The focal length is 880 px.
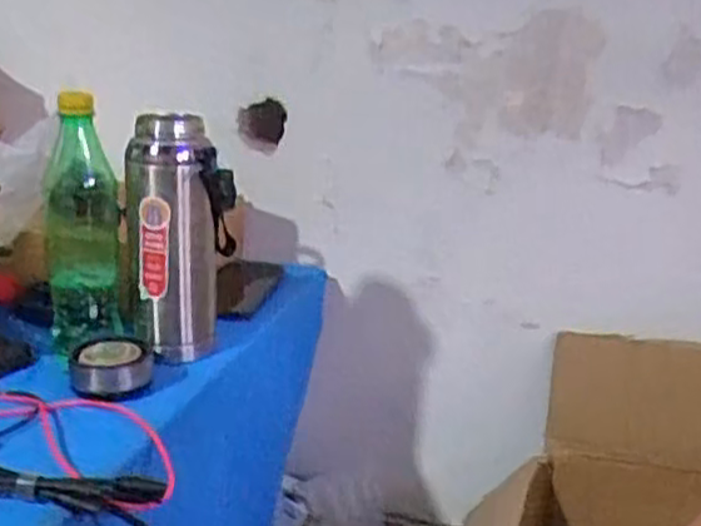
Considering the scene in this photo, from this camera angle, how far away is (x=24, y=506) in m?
0.571

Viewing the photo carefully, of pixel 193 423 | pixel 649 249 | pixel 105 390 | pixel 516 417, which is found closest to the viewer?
pixel 105 390

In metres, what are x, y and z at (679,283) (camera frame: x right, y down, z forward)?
(0.372, 0.023, 0.984)

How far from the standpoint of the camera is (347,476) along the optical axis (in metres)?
1.122

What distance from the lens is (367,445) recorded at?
111.0 cm

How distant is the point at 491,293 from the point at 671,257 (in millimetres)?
206

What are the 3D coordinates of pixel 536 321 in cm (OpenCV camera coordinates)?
(22.1, 6.9, 104.0)

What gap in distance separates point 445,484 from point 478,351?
20.4 centimetres

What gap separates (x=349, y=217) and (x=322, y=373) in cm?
19.1

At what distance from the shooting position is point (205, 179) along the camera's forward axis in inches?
30.40

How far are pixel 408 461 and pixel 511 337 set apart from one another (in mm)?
217

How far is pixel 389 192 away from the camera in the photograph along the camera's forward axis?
1.077m

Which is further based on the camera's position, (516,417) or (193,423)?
(516,417)

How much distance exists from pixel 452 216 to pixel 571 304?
17.8 centimetres

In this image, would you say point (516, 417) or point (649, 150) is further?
point (516, 417)

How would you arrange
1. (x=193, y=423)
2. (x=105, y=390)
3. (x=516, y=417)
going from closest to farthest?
(x=105, y=390) < (x=193, y=423) < (x=516, y=417)

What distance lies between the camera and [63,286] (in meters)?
0.757

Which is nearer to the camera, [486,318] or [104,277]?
[104,277]

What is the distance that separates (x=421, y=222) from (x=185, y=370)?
1.184 feet

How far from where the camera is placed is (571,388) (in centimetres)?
98.4

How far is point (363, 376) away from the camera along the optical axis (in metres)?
1.064

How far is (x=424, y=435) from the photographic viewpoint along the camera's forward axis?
1.113m

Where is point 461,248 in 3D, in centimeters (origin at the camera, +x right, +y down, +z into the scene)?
(12.9, -1.7, 101.9)
